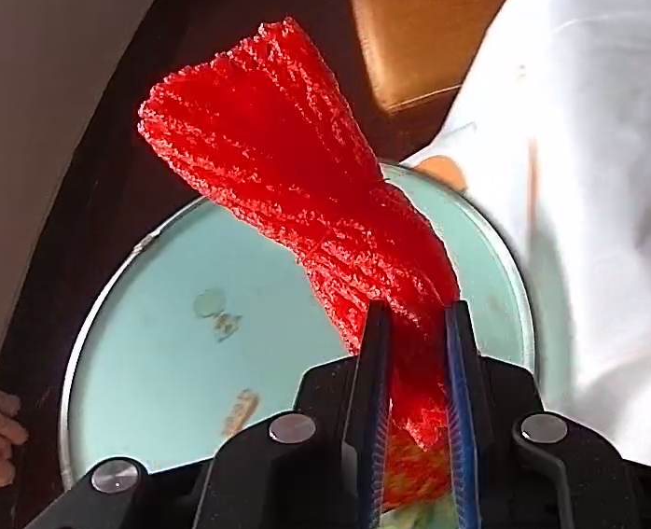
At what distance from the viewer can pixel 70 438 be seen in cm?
24.4

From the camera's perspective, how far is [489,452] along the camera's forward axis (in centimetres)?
7.9

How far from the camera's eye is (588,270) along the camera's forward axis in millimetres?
189

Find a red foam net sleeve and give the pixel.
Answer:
(285, 161)

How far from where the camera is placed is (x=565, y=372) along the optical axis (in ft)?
0.610

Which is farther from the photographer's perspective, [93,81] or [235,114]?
[93,81]

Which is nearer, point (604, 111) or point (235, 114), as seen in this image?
point (235, 114)

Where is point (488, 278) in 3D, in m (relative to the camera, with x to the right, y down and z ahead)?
(0.064, 0.006, 0.222)

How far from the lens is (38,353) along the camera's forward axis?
1185 millimetres

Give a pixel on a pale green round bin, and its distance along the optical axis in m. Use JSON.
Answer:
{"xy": [160, 356], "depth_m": 0.313}

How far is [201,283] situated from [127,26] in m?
1.841

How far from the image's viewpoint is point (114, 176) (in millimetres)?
1562

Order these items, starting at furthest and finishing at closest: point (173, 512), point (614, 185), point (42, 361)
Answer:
point (42, 361)
point (614, 185)
point (173, 512)

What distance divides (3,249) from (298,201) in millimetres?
1294

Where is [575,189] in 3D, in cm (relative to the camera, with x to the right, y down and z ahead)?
(9.7, -2.8, 20.9)

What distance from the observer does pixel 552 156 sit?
237 mm

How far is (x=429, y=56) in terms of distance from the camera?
0.777 m

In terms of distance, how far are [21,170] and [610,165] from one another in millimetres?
1406

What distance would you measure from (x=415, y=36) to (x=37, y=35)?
116.1 cm
